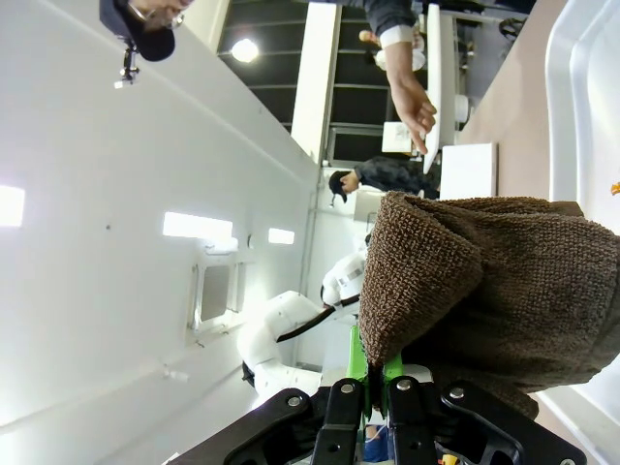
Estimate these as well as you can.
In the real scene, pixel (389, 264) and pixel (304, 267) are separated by 5.75 metres, point to point.
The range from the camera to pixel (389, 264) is 0.11 metres.
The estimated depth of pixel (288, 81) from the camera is 5.50 metres.
